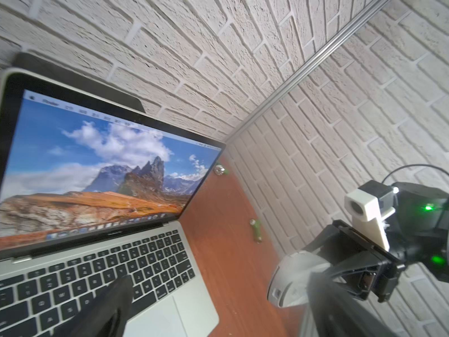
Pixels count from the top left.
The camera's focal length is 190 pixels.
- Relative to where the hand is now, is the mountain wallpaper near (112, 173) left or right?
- I'd say left.
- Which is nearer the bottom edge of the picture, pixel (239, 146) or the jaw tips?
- The jaw tips are closer to the bottom edge than pixel (239, 146).
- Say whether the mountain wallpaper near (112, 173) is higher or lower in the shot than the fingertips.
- The mountain wallpaper near (112, 173) is higher in the shot.
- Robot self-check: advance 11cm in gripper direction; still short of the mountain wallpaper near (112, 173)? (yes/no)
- yes
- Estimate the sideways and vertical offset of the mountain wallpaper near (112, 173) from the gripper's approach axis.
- Go 14.0cm to the left and 2.1cm down.
